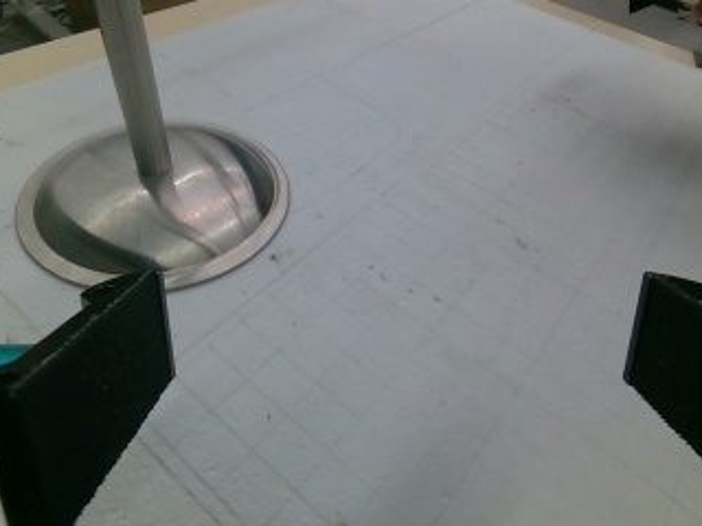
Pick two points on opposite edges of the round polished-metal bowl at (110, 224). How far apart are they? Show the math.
Physical span ≈ 14.4 cm
Opposite edges: (18, 206), (286, 206)
Apparent span = 286 − 18 = 268 px
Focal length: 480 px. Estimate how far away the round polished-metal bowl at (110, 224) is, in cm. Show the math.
Distance from the camera = focal length × physical span ÷ apparent span = 480 × 14.4 ÷ 268 = 25.8 cm
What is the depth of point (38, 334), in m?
0.21
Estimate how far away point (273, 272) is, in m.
0.25
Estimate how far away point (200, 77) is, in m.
0.37
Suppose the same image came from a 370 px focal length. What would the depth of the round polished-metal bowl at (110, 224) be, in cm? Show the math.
Distance from the camera = focal length × physical span ÷ apparent span = 370 × 14.4 ÷ 268 = 19.9 cm
